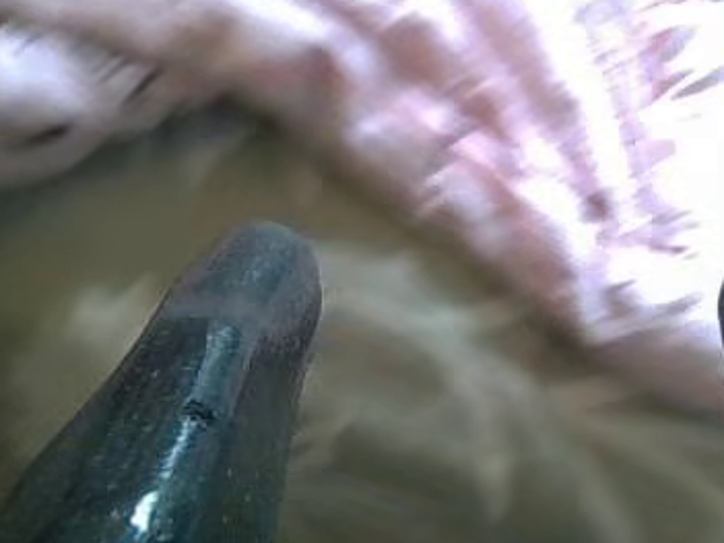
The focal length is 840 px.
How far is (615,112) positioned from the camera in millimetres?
330

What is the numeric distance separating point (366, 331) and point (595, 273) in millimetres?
86

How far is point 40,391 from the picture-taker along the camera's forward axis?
34.8 centimetres

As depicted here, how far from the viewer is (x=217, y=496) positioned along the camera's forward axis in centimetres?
6.4

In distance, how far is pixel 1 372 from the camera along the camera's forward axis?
1.139 ft

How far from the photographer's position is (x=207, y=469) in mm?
63

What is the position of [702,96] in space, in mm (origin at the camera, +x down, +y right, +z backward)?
(-77, 149, -348)

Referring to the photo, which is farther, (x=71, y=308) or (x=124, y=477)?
(x=71, y=308)

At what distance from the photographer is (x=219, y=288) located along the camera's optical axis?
0.083 meters

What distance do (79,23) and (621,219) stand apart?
206 mm

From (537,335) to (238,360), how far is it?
24.4 centimetres

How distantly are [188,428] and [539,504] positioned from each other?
0.863 ft

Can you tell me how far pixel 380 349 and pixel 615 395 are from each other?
0.087m

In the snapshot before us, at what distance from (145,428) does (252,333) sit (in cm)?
1.4

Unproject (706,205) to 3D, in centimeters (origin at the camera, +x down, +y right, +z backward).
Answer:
(-2.6, 13.6, -31.5)

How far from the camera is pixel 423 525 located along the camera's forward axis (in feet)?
1.088

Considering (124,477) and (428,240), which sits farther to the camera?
(428,240)

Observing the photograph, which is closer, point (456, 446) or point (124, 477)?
point (124, 477)

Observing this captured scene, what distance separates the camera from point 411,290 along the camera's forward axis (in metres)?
0.309

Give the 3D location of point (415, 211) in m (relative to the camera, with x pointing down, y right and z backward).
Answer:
(-0.022, 0.020, -0.309)

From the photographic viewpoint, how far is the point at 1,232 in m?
0.319
